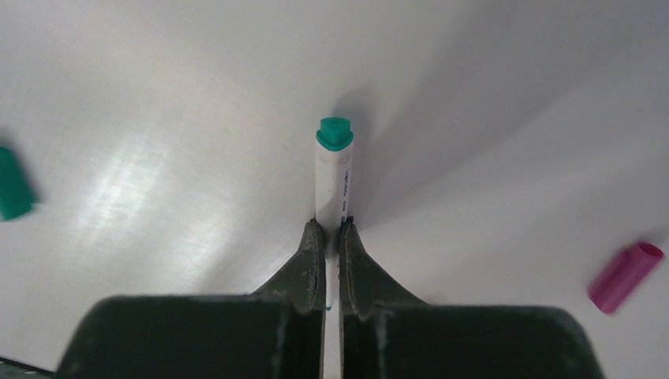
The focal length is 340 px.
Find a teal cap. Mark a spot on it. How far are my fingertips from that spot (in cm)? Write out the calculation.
Where the fingertips would meet: at (333, 228), depth ~ 14.9 cm
Teal cap: at (335, 134), depth ~ 10.8 cm
Forward = object depth - fingertip depth = 10.8 - 14.9 = -4.1 cm
Right of the fingertips ~ 0.1 cm
Down from the fingertips ~ -3.4 cm
Straight-line distance = sqrt(forward**2 + right**2 + down**2) = sqrt((-4.1)**2 + 0.1**2 + (-3.4)**2) = 5.3 cm
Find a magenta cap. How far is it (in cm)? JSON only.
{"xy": [626, 272], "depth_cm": 15.8}
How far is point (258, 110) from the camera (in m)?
0.120
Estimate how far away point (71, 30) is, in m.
0.105
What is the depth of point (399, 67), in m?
0.110
